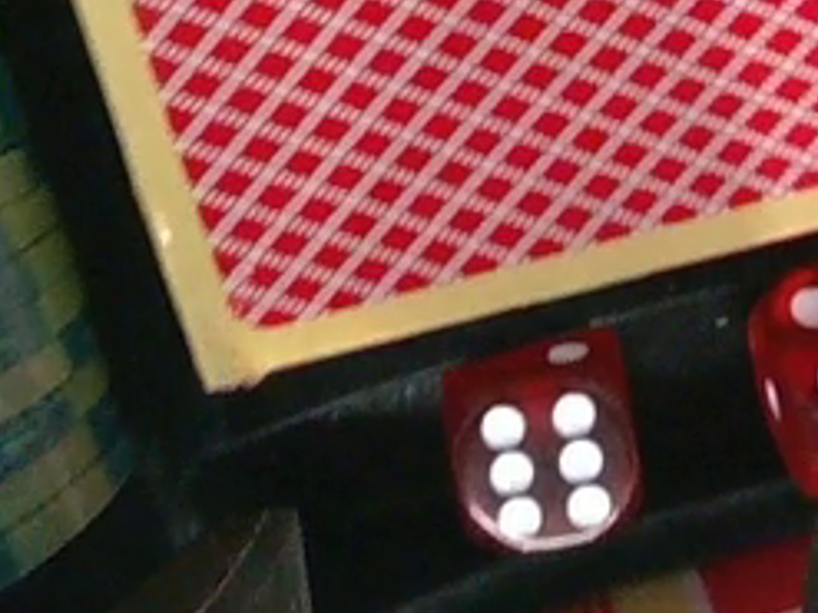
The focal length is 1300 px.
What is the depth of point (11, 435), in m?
0.09
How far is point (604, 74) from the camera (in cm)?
9.4
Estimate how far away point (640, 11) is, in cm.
9.3
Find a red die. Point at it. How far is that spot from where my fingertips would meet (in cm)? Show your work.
Where the fingertips would meet: pixel (560, 593), depth ≈ 9.5 cm
Red die: pixel (538, 415), depth ≈ 10.6 cm
Ahead = object depth - fingertip depth = 10.6 - 9.5 = 1.1 cm
Right of the fingertips ≈ -0.2 cm
Down from the fingertips ≈ -1.1 cm
Distance = √(ahead² + right² + down²) = √(1.1² + (-0.2)² + (-1.1)²) = 1.6 cm
